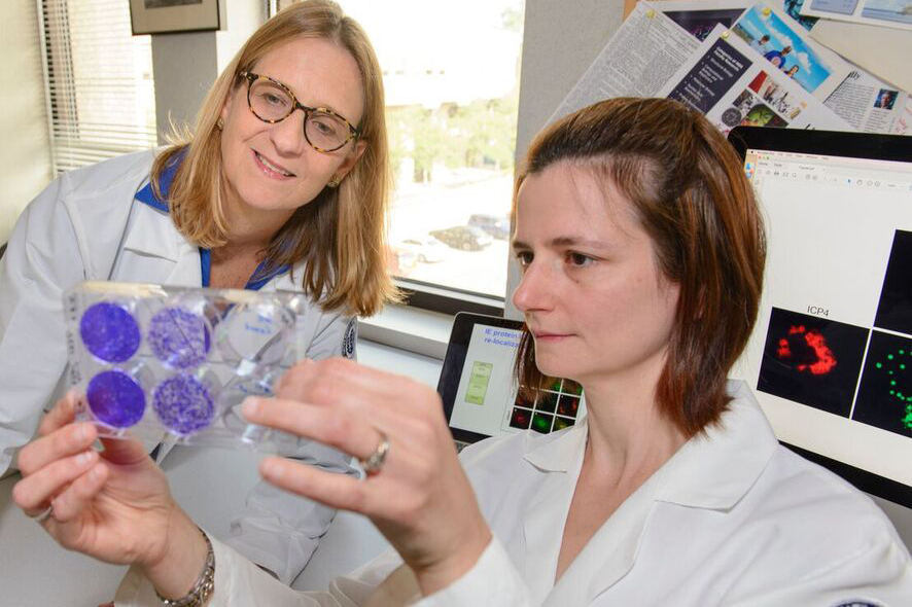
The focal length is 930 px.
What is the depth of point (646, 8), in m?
0.987
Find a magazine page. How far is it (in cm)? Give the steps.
Pixel: (745, 90)
Opposite edges: (681, 67), (852, 129)
Size in the image = sqrt((852 - 681)^2 + (129 - 67)^2) = 182 px
Real size: about 18.4 cm
Distance from the camera = focal length * real size / size in the image = 930 * 18.4 / 182 = 94.0 cm
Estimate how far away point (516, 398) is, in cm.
99.0
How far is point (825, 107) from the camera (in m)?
0.896
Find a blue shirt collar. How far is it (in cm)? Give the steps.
Pixel: (204, 253)
Opposite edges: (150, 179), (261, 286)
Size in the image = sqrt((261 - 150)^2 + (286 - 179)^2) = 154 px
Real size: about 17.0 cm
Distance from the camera = focal length * real size / size in the image = 930 * 17.0 / 154 = 102.7 cm
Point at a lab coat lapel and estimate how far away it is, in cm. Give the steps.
Pixel: (159, 250)
Opposite edges: (130, 221), (198, 286)
Size in the image = sqrt((198 - 130)^2 + (286 - 221)^2) = 94 px
Real size: about 10.0 cm
Distance from the camera = focal length * real size / size in the image = 930 * 10.0 / 94 = 98.9 cm
